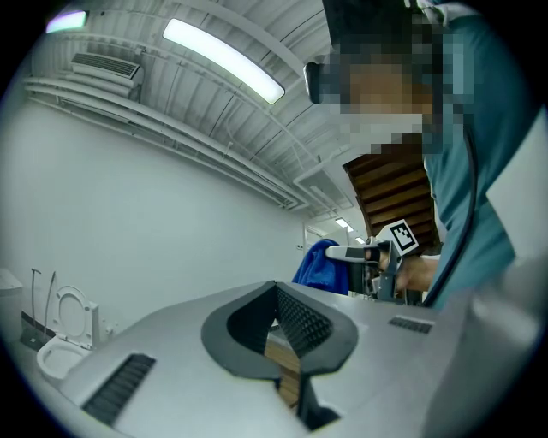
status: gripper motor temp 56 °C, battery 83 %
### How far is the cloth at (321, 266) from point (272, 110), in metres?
Approximately 1.69 metres.

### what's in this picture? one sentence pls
A fisheye view past a dark gripper jaw shows a person in a teal top holding a device with a black-and-white marker, in a white room with a toilet on the left.

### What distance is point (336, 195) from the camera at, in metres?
Approximately 2.49 metres.

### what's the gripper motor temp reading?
56 °C

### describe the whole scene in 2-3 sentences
It's an indoor space with a plain white wall, exposed white pipes and bright strip lights on the ceiling. A toilet with its lid up is at the left, and a person in teal stands at the right with a handheld device, their face pixelated. Blue fabric is near the device, and the camera's own dark gripper fills the lower middle.

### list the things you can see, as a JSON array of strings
["gripper jaws", "person in teal top", "handheld device with square marker", "blue fabric", "toilet", "ceiling lights", "ceiling pipes", "air conditioning unit", "white wall"]

